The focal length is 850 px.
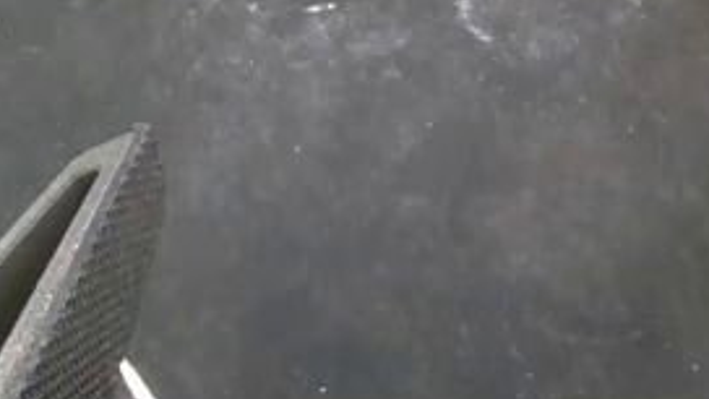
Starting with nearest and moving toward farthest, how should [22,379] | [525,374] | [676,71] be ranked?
1. [22,379]
2. [525,374]
3. [676,71]

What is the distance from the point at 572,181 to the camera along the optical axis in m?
0.287

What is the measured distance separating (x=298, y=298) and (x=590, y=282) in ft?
0.313

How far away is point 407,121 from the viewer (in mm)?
302

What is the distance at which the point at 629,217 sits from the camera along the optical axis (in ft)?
0.918

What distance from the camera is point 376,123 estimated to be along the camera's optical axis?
303 mm

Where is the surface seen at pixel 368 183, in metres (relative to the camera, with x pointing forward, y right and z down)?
(0.293, 0.006, -0.005)

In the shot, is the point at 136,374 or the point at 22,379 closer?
the point at 22,379

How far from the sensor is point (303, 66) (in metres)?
0.315

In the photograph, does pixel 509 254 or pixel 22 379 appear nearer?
pixel 22 379

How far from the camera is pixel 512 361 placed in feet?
0.869

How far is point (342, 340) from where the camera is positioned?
0.273 m

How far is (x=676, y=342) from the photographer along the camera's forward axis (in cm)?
26.2

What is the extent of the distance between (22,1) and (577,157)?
0.723 ft

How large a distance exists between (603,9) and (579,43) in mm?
18

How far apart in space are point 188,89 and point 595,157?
14.8 cm

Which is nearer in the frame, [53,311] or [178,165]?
[53,311]

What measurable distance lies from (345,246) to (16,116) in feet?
0.433

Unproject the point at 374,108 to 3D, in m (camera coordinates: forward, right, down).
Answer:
(0.305, 0.008, -0.033)

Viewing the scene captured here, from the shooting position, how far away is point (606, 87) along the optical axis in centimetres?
30.0

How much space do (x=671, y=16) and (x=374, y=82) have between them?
11.4 centimetres

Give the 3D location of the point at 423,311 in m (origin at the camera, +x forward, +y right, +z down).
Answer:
(0.274, 0.023, 0.036)

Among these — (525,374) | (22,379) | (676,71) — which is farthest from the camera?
(676,71)
